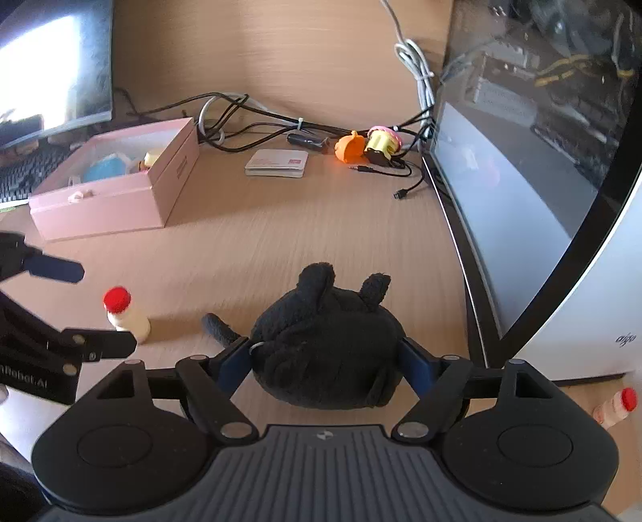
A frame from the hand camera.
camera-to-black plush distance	11.7 centimetres
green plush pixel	can't see any green plush
